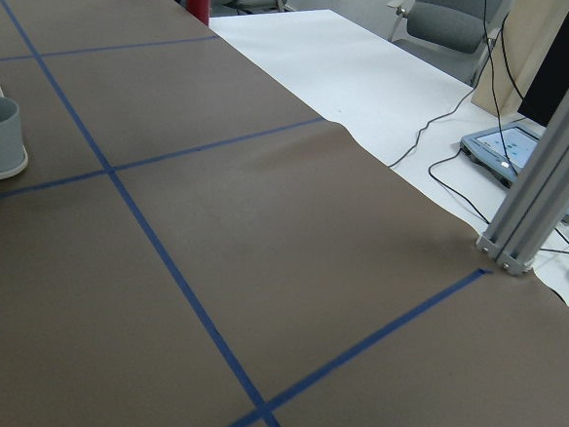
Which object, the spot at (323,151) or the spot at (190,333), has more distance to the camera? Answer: the spot at (323,151)
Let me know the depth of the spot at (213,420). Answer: 398 millimetres
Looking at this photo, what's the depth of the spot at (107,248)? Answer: 531 millimetres
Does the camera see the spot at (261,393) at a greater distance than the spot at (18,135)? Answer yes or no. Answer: no
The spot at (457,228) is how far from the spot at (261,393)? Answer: 381 millimetres
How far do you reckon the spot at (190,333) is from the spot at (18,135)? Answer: 359 millimetres
